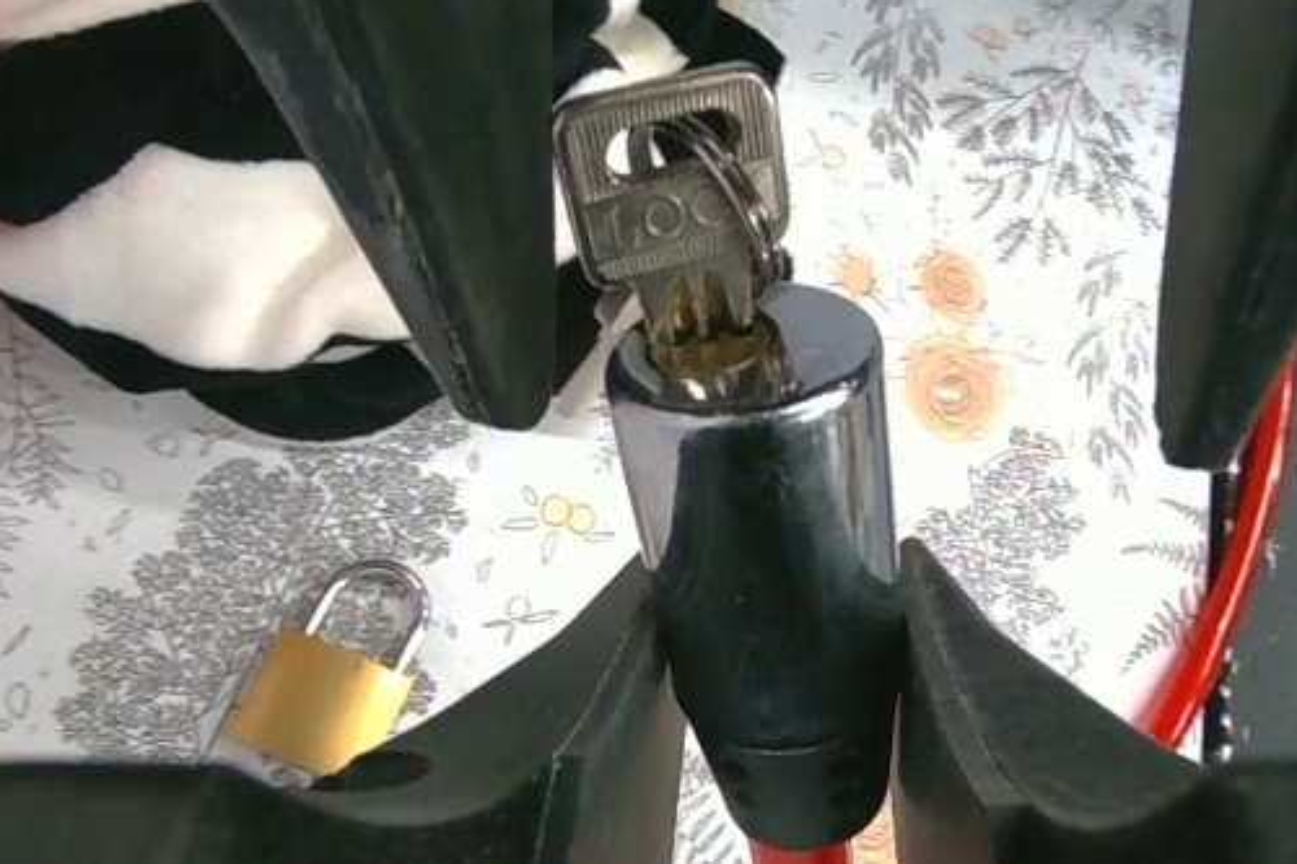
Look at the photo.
the brass padlock grasp width = 4 centimetres
farther item, the key vs the brass padlock = the brass padlock
the key width across = 2 centimetres
the brass padlock long side = 6 centimetres
